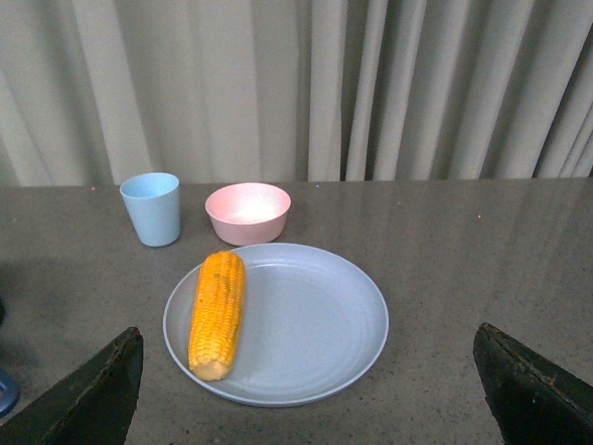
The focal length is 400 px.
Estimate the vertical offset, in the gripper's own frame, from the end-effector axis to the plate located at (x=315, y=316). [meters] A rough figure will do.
Go 0.21 m down.
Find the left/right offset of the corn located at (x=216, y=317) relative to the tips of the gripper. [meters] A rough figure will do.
It's 0.06 m to the left.
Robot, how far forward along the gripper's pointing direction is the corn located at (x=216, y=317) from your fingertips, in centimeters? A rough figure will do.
About 21 cm, forward only.
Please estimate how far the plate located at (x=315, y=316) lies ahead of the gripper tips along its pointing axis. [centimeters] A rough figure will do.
About 26 cm along the axis.
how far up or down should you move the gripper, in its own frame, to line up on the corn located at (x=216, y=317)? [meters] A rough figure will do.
Shift 0.17 m down.
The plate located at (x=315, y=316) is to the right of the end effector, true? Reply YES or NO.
YES
